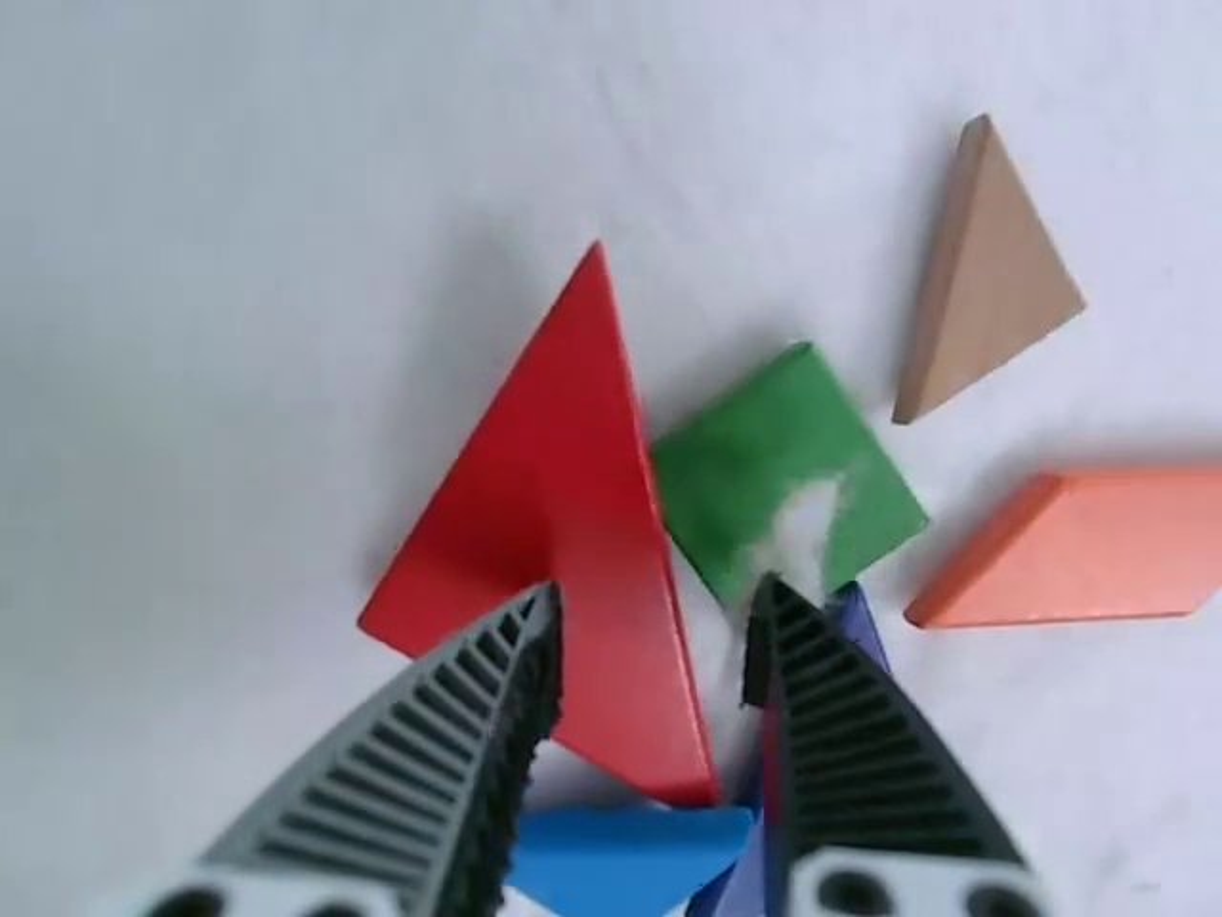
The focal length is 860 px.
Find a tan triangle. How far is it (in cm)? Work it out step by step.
Position in the image: (984, 289)
Opposite edges: (926, 265), (1085, 304)
Size in pixels = sqrt((1085 - 926)^2 + (304 - 265)^2) = 164 px
Real size: about 2.6 cm
Depth = focal length * real size / size in pixels = 860 * 2.6 / 164 = 13.6 cm
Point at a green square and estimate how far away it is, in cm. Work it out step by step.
Position in the image: (764, 459)
Opposite edges: (682, 555), (870, 430)
Size in pixels = sqrt((870 - 682)^2 + (555 - 430)^2) = 226 px
Real size: about 3.5 cm
Depth = focal length * real size / size in pixels = 860 * 3.5 / 226 = 13.3 cm
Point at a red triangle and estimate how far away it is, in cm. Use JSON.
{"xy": [554, 495], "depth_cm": 12.5}
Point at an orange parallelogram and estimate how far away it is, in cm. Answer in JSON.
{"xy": [1077, 551], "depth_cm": 14.1}
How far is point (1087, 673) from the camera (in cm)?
15.3
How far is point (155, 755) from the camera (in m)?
0.137
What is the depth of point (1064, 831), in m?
0.156
